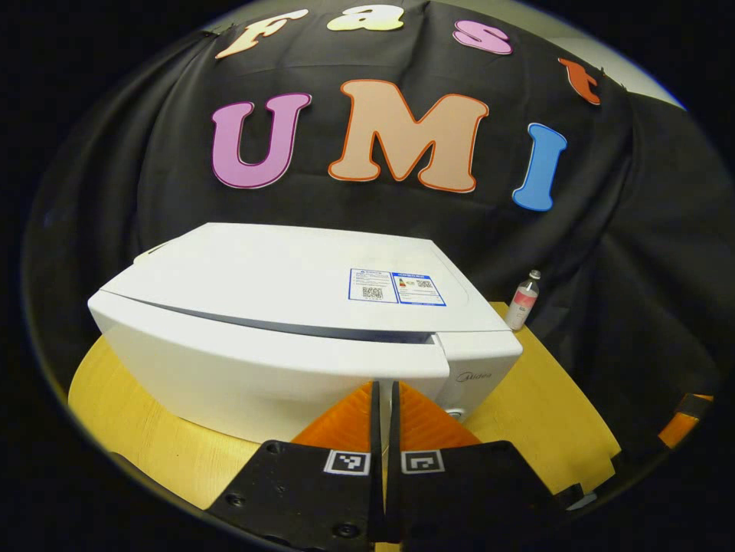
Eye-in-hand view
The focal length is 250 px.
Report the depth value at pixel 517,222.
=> 0.547 meters
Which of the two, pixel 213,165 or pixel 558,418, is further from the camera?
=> pixel 213,165
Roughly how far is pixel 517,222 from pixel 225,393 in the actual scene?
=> 0.700 meters
